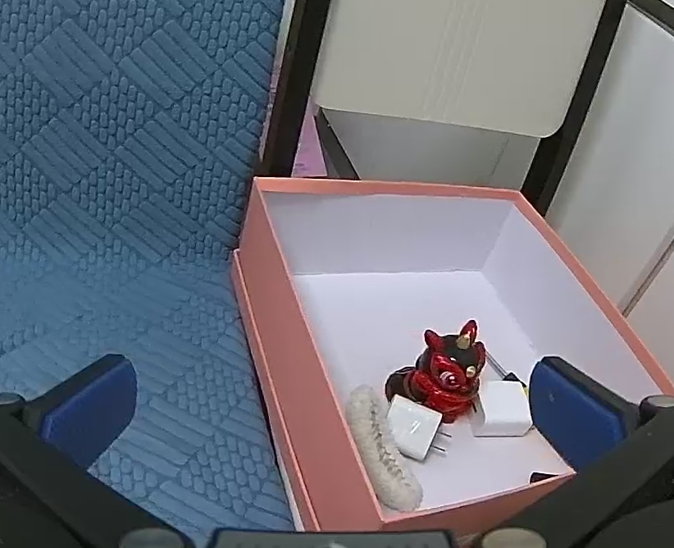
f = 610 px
Between point column 663, row 253 and point column 325, row 121, the lens is nearest to point column 663, row 253.
Measured from the camera, the farther of point column 489, row 260 and point column 439, row 21 is point column 489, row 260.
The estimated depth of point column 330, row 71 from the camera is 52.9 centimetres.
The segment joining point column 330, row 71 and point column 325, row 121 has a length of 116.2 centimetres.
Point column 188, row 143 appears at a camera distance of 54.5 centimetres.
Point column 657, row 3 has a depth from the camera of 60.2 centimetres.
